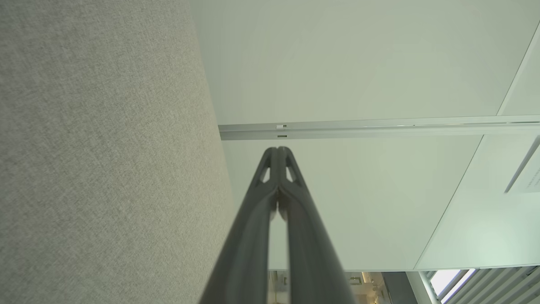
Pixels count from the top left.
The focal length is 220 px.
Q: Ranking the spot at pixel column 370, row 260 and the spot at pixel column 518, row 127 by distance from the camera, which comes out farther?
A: spot at pixel column 370, row 260
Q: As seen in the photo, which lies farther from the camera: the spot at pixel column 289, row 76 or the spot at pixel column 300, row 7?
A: spot at pixel column 289, row 76
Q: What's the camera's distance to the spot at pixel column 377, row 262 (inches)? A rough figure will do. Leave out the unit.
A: 46
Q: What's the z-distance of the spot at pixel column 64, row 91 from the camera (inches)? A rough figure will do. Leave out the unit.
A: 5
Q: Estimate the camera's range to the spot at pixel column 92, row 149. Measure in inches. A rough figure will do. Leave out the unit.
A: 6
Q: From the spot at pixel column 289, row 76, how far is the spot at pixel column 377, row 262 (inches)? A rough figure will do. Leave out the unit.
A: 42
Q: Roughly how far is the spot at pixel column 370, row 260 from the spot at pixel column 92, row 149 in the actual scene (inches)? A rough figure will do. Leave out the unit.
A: 52
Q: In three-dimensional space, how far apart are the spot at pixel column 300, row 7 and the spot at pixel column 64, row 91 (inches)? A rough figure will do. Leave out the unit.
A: 23
